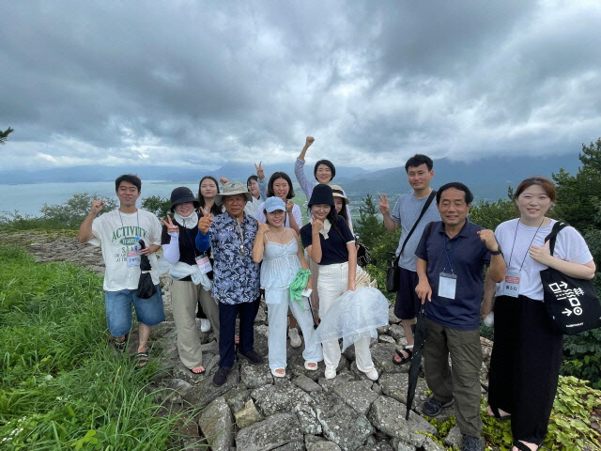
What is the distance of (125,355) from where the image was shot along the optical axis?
343 cm

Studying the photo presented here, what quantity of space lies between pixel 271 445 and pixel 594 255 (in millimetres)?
13179

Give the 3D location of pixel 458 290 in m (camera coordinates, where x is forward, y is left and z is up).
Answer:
(2.44, -1.43, -0.59)

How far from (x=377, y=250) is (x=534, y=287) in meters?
19.7

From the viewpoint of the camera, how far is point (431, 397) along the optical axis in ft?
9.67

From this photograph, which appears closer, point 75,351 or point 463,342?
point 463,342

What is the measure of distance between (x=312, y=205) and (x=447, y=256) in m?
1.49

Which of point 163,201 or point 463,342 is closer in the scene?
point 463,342

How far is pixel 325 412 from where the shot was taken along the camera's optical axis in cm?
293

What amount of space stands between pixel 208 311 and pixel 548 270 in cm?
380

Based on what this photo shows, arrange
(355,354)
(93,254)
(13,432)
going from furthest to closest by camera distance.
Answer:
(93,254)
(355,354)
(13,432)

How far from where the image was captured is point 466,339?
2.44 metres

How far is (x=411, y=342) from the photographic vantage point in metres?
3.78

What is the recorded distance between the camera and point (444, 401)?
2.93m

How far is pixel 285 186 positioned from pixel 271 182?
8.5 inches

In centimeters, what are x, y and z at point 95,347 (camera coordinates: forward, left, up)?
(389, 296, -175)

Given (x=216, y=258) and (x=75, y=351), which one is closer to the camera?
(x=216, y=258)

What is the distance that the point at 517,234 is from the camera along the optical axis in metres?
2.40

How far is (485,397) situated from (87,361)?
491 centimetres

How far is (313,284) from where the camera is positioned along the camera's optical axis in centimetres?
389

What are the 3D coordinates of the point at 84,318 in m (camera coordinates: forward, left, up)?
(4.29, 3.44, -1.47)

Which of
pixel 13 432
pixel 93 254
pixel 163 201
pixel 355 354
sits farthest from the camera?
pixel 163 201

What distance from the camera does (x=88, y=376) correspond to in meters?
3.08
